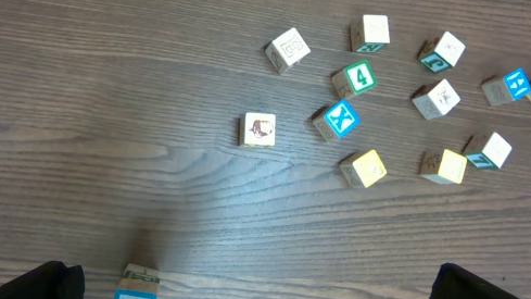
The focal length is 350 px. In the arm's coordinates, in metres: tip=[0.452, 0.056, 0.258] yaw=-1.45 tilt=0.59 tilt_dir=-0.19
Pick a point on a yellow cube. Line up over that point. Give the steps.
Yellow cube: pixel (364, 170)
Going straight down, the gripper lands at: (188, 219)
Error right in the picture: about 0.176 m
Error up in the picture: about 0.052 m
Picture right, in the arm's axes = (cos(yaw), sin(yaw)) = (cos(-1.45), sin(-1.45)) = (0.121, -0.993)
Picture up, in the arm's axes = (-sin(yaw), cos(yaw)) = (0.993, 0.121)
Move = error right * picture right + error up * picture up = 0.176 * (0.121, -0.993) + 0.052 * (0.993, 0.121) = (0.073, -0.168) m
Target = tip + move = (0.452, 0.056) + (0.073, -0.168) = (0.525, -0.112) m
Distance to move = sqrt(0.073^2 + (-0.168)^2) = 0.183 m
Lined up before the move (within 0.02 m)? 0.183 >= 0.02, so no
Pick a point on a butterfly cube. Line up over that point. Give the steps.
Butterfly cube: pixel (337, 120)
Going straight down, the gripper lands at: (188, 219)
Error right in the picture: about 0.146 m
Error up in the picture: about 0.102 m
Picture right, in the arm's axes = (cos(yaw), sin(yaw)) = (cos(-1.45), sin(-1.45)) = (0.121, -0.993)
Picture up, in the arm's axes = (-sin(yaw), cos(yaw)) = (0.993, 0.121)
Move = error right * picture right + error up * picture up = 0.146 * (0.121, -0.993) + 0.102 * (0.993, 0.121) = (0.119, -0.133) m
Target = tip + move = (0.452, 0.056) + (0.119, -0.133) = (0.571, -0.077) m
Distance to move = sqrt(0.119^2 + (-0.133)^2) = 0.178 m
Lined up before the move (within 0.02 m)? 0.178 >= 0.02, so no
